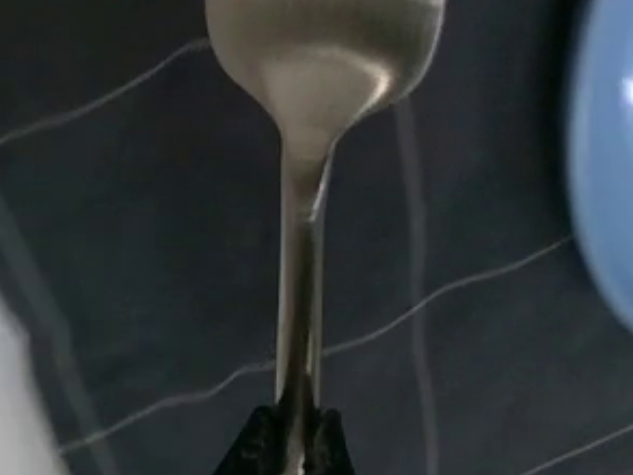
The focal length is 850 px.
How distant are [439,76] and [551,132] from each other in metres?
0.038

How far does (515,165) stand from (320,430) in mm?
119

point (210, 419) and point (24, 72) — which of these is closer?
point (24, 72)

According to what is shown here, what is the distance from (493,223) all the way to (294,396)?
0.356 ft

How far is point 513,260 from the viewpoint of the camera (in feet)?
0.784

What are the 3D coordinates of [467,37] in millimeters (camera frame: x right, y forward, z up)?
(35, 202, 46)

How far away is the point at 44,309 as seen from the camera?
19.8 cm

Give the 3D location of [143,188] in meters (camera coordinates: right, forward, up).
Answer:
(-0.038, 0.192, 0.010)

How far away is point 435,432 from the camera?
263mm

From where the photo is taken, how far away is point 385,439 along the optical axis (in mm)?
256

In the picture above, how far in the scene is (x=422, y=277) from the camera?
23.1 centimetres

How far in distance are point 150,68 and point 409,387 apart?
4.81 inches

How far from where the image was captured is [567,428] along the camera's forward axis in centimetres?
28.3

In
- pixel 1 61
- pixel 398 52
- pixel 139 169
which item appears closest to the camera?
pixel 398 52

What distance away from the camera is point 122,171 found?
0.188m

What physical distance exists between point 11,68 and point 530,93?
12.2 cm

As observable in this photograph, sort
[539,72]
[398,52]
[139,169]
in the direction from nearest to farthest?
[398,52] < [139,169] < [539,72]

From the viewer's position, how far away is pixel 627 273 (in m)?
0.233

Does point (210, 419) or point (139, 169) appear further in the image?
point (210, 419)

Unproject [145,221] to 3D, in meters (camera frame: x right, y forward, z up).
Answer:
(-0.039, 0.196, 0.003)

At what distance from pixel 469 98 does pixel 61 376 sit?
0.397 feet

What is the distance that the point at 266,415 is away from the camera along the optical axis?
13.6 centimetres
